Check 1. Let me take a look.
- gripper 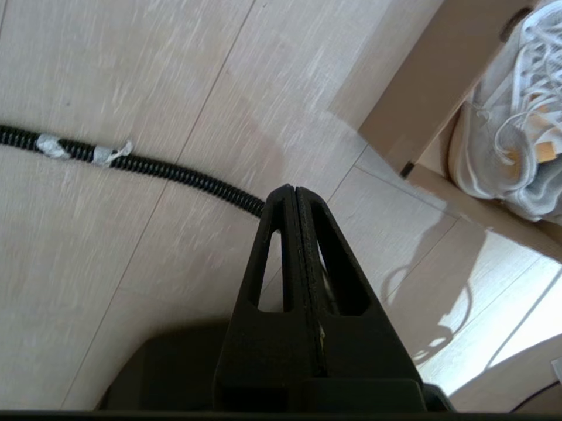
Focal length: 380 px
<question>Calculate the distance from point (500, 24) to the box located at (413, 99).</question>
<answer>approximately 0.094 m</answer>
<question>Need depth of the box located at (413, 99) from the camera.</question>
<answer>approximately 0.396 m</answer>
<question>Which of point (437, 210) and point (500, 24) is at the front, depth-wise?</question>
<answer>point (500, 24)</answer>
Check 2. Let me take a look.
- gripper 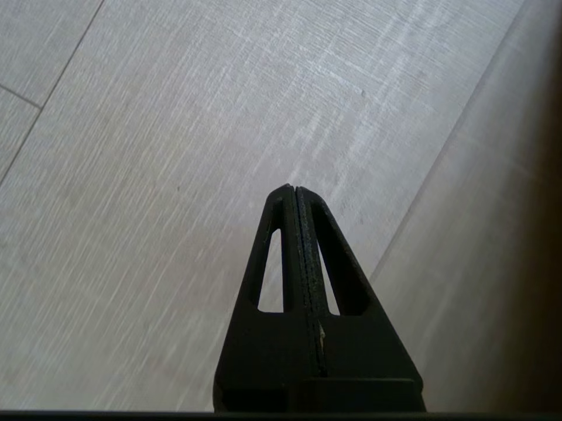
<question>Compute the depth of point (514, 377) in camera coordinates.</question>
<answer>approximately 0.212 m</answer>
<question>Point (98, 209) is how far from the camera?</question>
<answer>approximately 0.207 m</answer>
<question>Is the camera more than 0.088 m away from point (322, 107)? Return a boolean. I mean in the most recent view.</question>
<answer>true</answer>
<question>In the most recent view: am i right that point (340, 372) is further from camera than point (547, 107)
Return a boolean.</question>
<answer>false</answer>
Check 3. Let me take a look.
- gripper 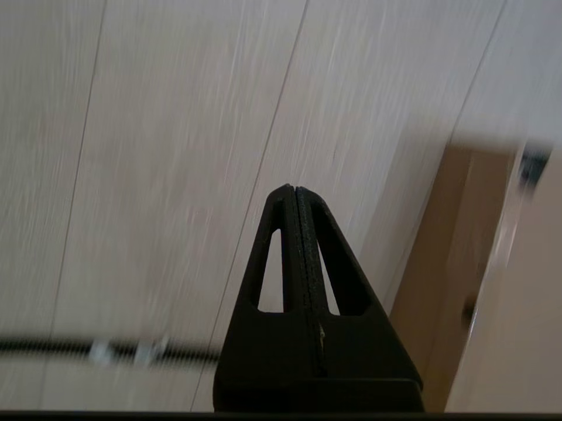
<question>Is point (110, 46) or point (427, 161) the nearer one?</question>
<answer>point (110, 46)</answer>
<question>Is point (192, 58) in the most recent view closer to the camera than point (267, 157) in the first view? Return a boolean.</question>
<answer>true</answer>
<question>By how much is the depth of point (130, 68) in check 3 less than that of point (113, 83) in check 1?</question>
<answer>0.078 m</answer>
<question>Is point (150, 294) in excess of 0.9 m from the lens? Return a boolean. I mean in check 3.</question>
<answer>false</answer>
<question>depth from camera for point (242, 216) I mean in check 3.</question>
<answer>approximately 0.379 m</answer>
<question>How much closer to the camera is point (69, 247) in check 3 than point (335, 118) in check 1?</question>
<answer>0.099 m</answer>
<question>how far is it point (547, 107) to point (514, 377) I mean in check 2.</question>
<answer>approximately 0.146 m</answer>
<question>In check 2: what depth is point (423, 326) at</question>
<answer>approximately 0.209 m</answer>
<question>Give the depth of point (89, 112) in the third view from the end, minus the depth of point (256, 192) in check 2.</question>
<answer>0.201 m</answer>
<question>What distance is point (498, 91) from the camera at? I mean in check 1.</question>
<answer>approximately 0.405 m</answer>
